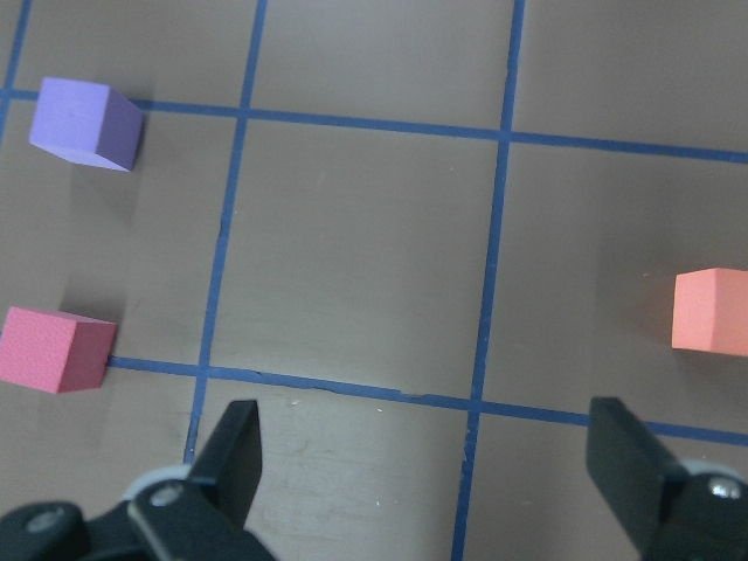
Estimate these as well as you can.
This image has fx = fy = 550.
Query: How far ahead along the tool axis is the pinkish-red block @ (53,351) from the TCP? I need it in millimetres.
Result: 257 mm
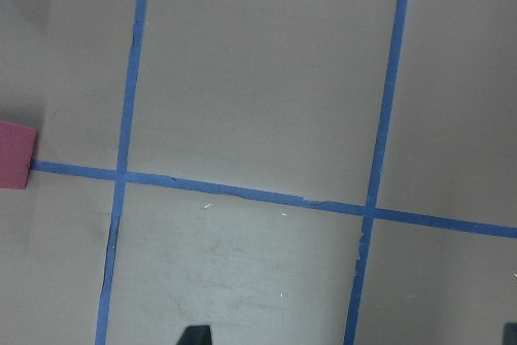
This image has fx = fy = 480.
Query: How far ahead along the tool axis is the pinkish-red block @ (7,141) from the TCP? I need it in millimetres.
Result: 273 mm
